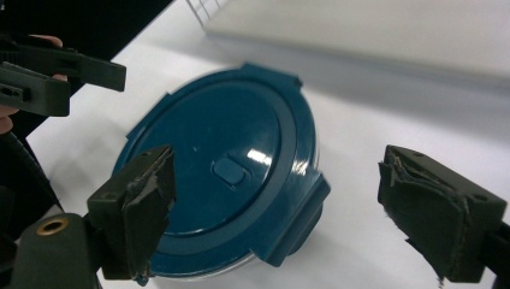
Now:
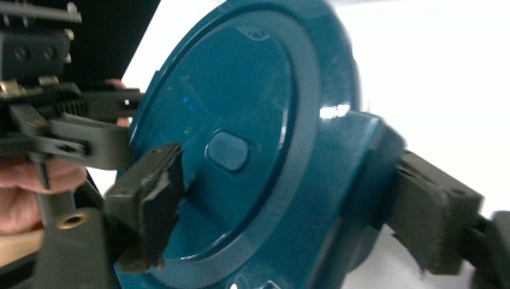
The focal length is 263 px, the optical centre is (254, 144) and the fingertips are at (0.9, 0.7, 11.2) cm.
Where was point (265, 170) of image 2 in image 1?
[254, 188]
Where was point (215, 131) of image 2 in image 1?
[222, 156]
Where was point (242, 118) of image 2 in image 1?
[242, 152]
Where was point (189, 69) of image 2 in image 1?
[194, 106]
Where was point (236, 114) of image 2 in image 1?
[238, 149]
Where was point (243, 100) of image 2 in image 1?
[243, 141]
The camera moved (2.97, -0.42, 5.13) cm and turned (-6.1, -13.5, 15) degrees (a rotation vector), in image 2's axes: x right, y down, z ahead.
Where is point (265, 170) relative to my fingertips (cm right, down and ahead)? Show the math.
In image 1: (254, 188)
Lens distortion: small
Corrected for the turn = (254, 188) rotated by (6.1, 13.5, -15) degrees = (324, 151)
Parallax in x = 324 − 265 = 59 px
Pixels from centre = 324 − 254 = 70 px
Depth = (focal length × move right − pixels from centre × move ahead) / parallax = (263 × 2.97 − 70 × 5.13) / 59 = (781.11 − 359.1) / 59 = 422.01 / 59 = 7.2 cm
Right of the camera = (x − centre x) × depth / focal length = (265 − 254) × 7.2 / 263 = 0.3 cm
Down from the camera = (y − centre y) × depth / focal length = (170 − 144) × 7.2 / 263 = 0.7 cm
Offset = (right, down, depth) − fingertips = (0.3, 0.7, 7.2) − (0.9, 0.7, 11.2) = (-0.6, 0.0, -4.0) cm
Is that point where the fingertips would close? maybe
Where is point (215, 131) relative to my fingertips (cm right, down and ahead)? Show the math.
In image 1: (222, 156)
Lens distortion: small
Corrected for the turn = (222, 156) rotated by (6.1, 13.5, -15) degrees = (284, 128)
Parallax in x = 284 − 215 = 69 px
Pixels from centre = 284 − 254 = 30 px
Depth = (focal length × move right − pixels from centre × move ahead) / parallax = (263 × 2.97 − 30 × 5.13) / 69 = (781.11 − 153.9) / 69 = 627.21 / 69 = 9.1 cm
Right of the camera = (x − centre x) × depth / focal length = (215 − 254) × 9.1 / 263 = -1.3 cm
Down from the camera = (y − centre y) × depth / focal length = (131 − 144) × 9.1 / 263 = -0.4 cm
Offset = (right, down, depth) − fingertips = (-1.3, -0.4, 9.1) − (0.9, 0.7, 11.2) = (-2.2, -1.1, -2.1) cm
Is that point where the fingertips would close? maybe
